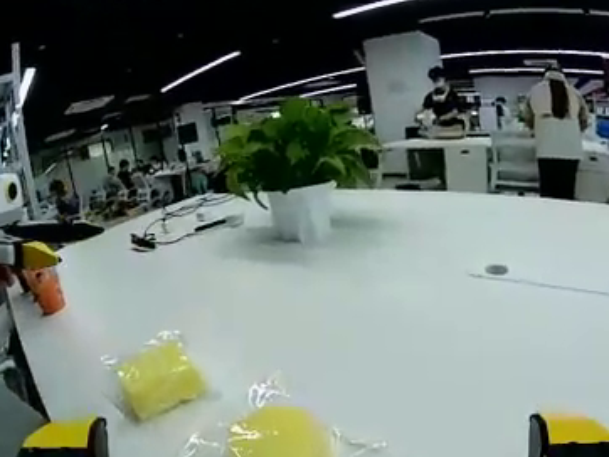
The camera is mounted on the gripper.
Is the round block at 278,452 in front of point 278,372, as seen from the camera?

Yes.

Could you figure out which of point 268,306 and the square block at 160,375 is farther away?

Point 268,306.

Quick sanity check: the white table at 586,373 more than 7 in out from the camera?

Yes.

Is point 396,69 located more distant from the camera compared to point 598,210?

Yes.

What's the z-distance of point 110,355 from the camera?

Roughly 18.1 in.

How far away does point 513,56 sit from the point where this was shot?

Roughly 194.7 in.

